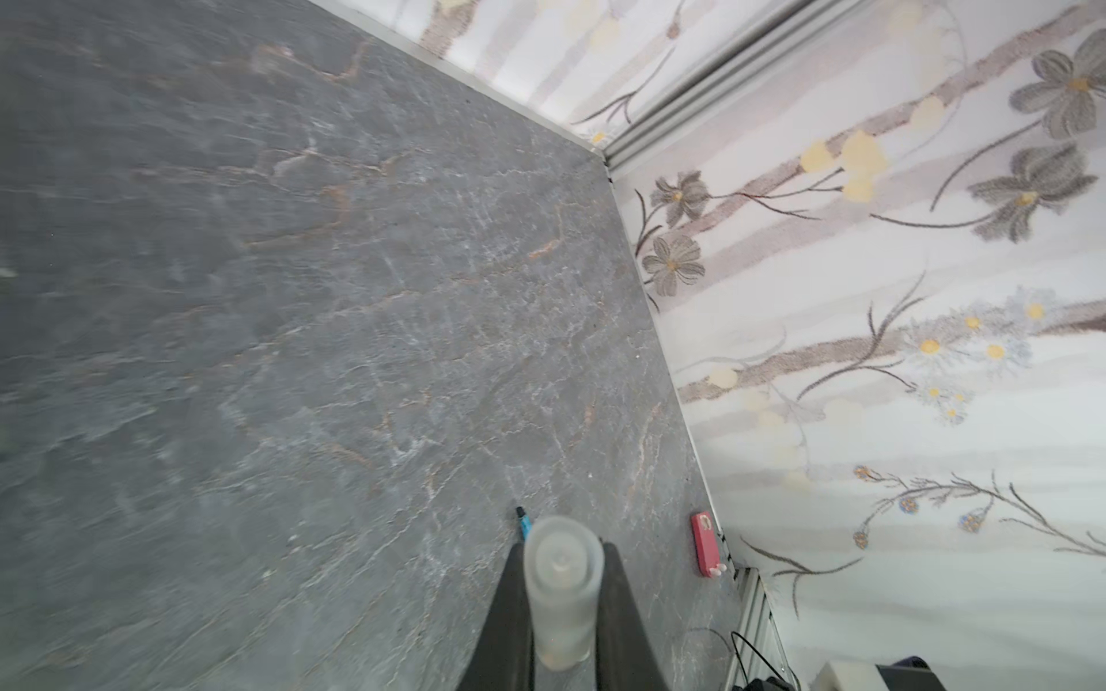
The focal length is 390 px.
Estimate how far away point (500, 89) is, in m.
0.476
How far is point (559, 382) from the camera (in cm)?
38.4
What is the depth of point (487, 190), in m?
0.377
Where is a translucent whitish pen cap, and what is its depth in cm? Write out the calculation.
Pixel: (562, 557)
Opposite edges: (527, 593), (598, 593)
Size in pixels = 598 − 527 = 71 px
True size ≈ 1.4 cm
Distance from the camera = focal length × true size / size in pixels = 390 × 1.4 / 71 = 7.7 cm
